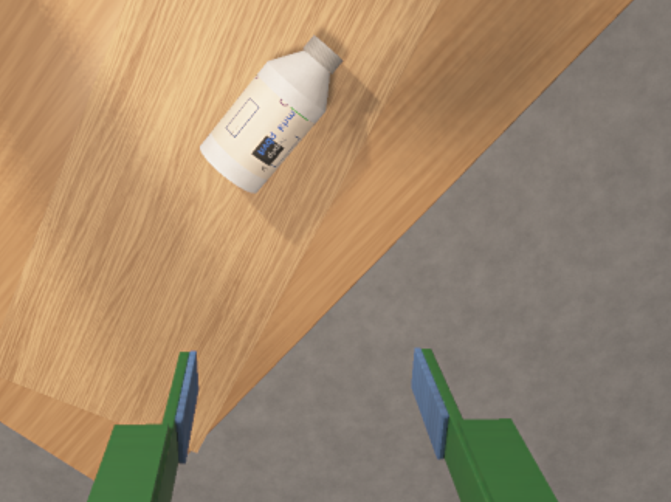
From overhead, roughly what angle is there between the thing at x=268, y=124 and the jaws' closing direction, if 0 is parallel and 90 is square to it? 50°.
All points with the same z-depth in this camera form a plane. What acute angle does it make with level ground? 22°.
